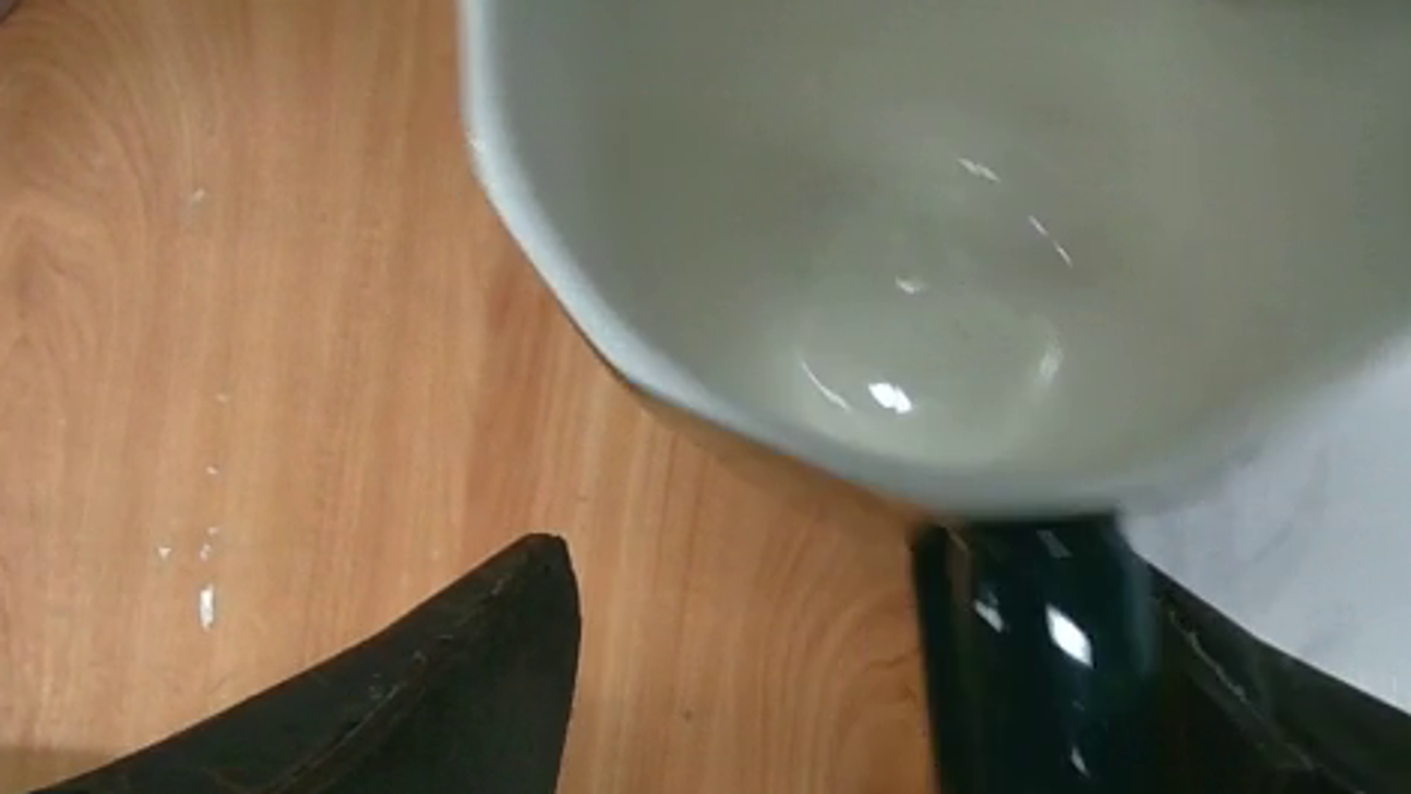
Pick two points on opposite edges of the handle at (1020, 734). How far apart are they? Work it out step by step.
Real span ≈ 1.8 cm
Opposite edges: (933, 741), (1151, 725)
Apparent span = √((1151 − 933)² + (741 − 725)²) = 219 px
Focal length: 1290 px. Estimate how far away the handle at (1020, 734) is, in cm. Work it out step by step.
Distance from the camera = focal length × real span ÷ apparent span = 1290 × 1.8 ÷ 219 = 10.6 cm
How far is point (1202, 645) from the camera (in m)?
0.11
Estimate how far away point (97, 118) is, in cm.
24.4
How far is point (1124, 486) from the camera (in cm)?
9.6
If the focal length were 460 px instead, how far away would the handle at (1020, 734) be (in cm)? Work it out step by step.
Distance from the camera = focal length × real span ÷ apparent span = 460 × 1.8 ÷ 219 = 3.8 cm
